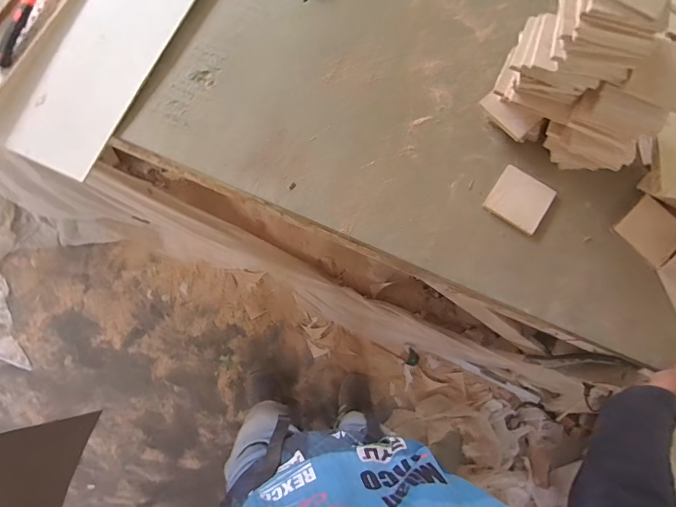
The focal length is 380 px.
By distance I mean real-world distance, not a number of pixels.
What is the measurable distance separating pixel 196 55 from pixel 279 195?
0.345m

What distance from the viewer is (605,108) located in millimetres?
602

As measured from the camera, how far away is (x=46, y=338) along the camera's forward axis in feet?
4.398

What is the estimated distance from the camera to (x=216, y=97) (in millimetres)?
738

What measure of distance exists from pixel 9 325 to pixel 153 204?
736mm

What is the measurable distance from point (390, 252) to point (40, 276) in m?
1.399

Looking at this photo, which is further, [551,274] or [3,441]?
[3,441]

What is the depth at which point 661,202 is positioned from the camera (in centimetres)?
70.0

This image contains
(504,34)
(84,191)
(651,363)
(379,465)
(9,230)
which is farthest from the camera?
(9,230)

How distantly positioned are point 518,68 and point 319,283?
92.5 centimetres

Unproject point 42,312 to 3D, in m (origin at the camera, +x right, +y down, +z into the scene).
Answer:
(-1.078, 0.215, 1.357)

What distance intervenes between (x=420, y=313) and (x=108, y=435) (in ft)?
3.782

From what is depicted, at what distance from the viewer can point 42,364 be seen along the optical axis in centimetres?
131.7

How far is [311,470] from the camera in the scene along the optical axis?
1.483 ft

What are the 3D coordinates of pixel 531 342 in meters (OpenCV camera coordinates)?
(0.558, 0.258, 1.127)

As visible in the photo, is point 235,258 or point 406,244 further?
point 235,258

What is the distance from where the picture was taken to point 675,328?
66.8cm

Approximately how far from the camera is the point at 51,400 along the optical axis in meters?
1.278

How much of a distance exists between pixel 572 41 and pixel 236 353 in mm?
1255

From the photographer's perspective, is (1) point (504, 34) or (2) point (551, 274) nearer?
(2) point (551, 274)

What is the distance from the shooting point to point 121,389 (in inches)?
51.41

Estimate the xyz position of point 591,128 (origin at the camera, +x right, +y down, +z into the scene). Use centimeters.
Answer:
(41.0, -20.3, 63.4)

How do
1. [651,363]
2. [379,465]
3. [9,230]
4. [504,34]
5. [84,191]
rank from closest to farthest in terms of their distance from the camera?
[379,465] < [651,363] < [504,34] < [84,191] < [9,230]
